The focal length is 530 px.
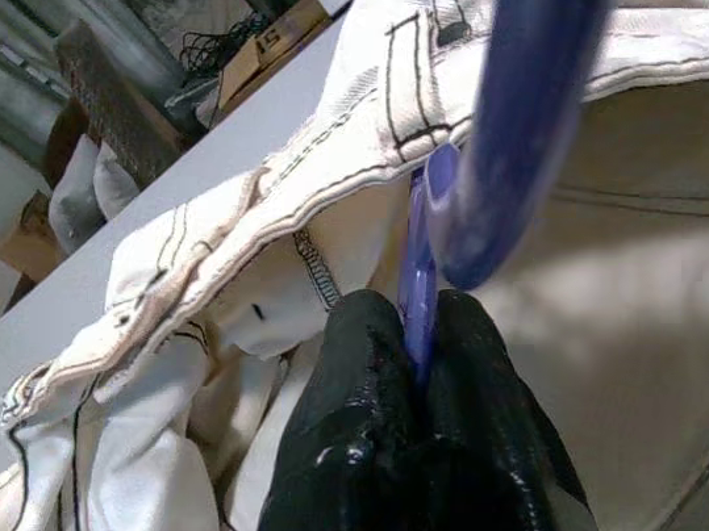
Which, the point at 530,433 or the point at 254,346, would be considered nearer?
the point at 530,433

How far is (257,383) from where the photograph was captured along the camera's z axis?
0.24 m

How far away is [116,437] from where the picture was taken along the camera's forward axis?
20.0 cm

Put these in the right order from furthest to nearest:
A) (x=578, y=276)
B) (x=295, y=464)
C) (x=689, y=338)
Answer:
(x=578, y=276) → (x=689, y=338) → (x=295, y=464)

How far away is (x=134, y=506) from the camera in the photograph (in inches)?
7.44

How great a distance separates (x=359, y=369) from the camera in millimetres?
67

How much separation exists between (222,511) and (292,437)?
18.8 cm

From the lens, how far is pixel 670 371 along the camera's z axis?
5.94 inches

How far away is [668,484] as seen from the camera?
0.14m

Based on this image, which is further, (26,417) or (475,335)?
(26,417)

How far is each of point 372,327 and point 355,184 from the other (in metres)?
0.04

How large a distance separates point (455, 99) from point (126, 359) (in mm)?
119

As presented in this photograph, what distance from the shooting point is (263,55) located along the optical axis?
1.32m

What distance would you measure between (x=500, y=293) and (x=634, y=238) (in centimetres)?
5.1

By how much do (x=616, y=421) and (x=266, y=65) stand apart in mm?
1251

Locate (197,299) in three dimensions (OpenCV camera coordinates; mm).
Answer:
(-43, 9, 146)

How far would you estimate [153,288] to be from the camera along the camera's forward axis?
145 millimetres

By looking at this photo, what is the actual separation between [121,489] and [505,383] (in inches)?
6.92

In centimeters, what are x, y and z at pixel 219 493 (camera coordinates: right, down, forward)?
(-6.1, 10.3, 23.8)

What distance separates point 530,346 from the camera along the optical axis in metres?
0.19

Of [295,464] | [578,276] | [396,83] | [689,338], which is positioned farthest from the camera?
[578,276]

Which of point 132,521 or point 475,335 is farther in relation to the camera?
point 132,521

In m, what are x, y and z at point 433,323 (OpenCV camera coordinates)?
(0.011, 0.008, 0.076)
